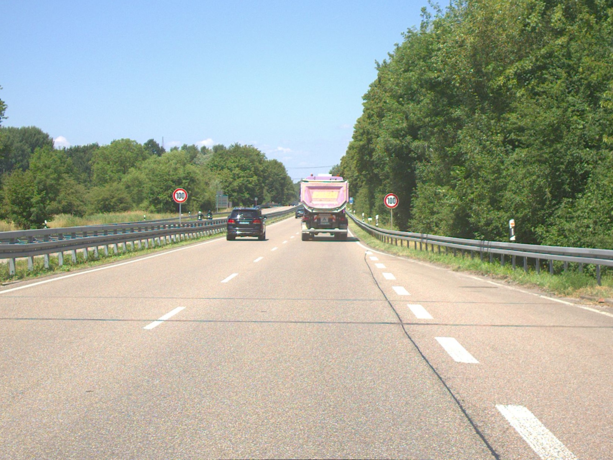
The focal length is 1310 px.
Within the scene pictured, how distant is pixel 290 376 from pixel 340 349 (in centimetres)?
267

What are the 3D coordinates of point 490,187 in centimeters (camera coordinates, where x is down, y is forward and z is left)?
(-123, 3804, -532)

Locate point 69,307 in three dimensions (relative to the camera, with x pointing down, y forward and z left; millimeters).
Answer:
(1225, 20860, 3760)

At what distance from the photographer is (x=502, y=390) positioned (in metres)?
11.8

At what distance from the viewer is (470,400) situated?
434 inches

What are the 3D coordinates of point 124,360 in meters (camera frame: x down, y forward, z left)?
(1.36, 13.77, 1.91)

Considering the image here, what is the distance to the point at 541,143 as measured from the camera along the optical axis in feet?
120

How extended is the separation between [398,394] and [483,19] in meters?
30.3

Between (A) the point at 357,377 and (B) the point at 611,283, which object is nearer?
(A) the point at 357,377

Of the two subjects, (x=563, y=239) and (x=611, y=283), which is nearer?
(x=611, y=283)

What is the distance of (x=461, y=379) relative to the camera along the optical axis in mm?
12437

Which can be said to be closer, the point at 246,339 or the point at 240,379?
the point at 240,379

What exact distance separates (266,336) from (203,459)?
836cm

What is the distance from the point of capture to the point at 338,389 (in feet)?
38.0

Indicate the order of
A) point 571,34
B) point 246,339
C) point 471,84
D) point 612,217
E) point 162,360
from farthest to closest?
point 471,84 → point 571,34 → point 612,217 → point 246,339 → point 162,360

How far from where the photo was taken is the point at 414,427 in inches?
378

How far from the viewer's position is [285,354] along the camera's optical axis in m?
14.5

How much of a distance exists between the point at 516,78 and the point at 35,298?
19276 mm

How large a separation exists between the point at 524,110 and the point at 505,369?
28.9m

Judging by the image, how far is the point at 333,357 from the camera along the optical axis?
14.3 meters

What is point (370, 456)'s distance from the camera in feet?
27.5

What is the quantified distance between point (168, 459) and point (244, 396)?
292cm

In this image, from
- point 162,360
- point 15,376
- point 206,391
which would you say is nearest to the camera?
point 206,391
